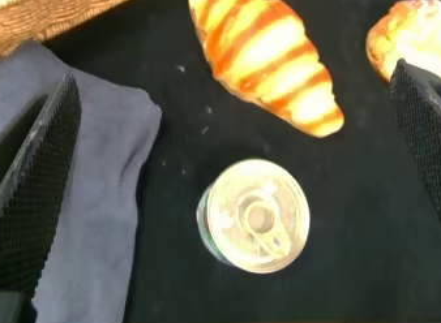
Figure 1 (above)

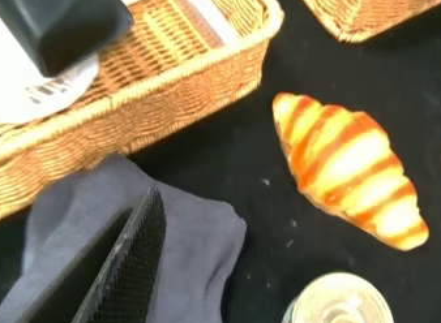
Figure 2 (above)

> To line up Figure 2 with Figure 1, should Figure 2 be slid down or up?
up
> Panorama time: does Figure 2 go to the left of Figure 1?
yes
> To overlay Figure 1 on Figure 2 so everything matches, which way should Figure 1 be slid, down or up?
down
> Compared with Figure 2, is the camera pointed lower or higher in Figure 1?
lower
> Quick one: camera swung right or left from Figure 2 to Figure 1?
right
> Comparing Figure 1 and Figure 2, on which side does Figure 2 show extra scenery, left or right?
left
